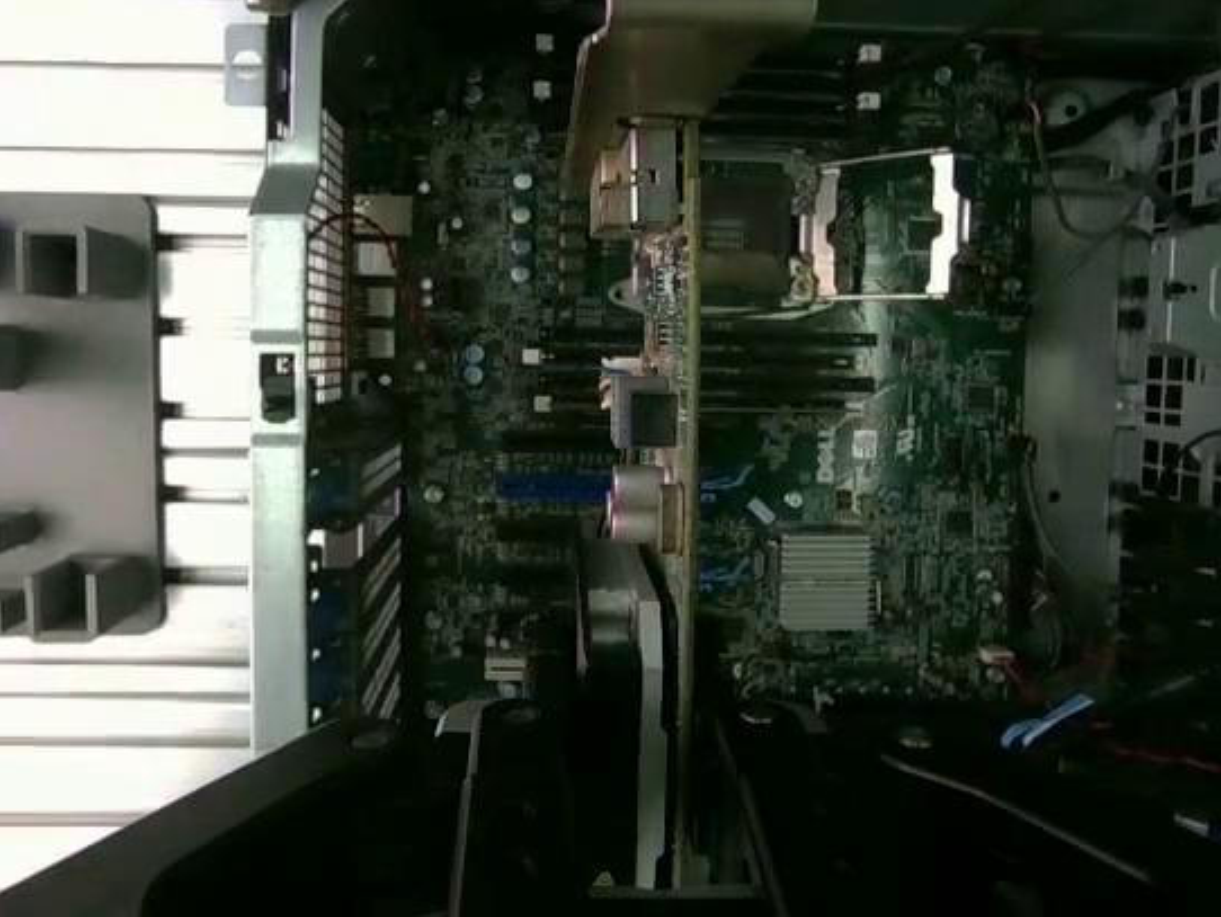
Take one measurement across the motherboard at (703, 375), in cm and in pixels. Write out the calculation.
True span ≈ 28.4 cm
Edges: (404, 385), (1021, 365)
Span in pixels = sqrt((1021 - 404)^2 + (385 - 365)^2) = 617 px
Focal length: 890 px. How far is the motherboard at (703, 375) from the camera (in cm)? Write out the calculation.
Depth = focal length * true span / span in pixels = 890 * 28.4 / 617 = 41.0 cm
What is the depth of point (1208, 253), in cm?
32.8
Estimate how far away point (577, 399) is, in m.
0.398
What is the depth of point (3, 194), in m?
0.412
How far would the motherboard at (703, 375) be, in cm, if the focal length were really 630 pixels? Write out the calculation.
Depth = focal length * true span / span in pixels = 630 * 28.4 / 617 = 29.0 cm
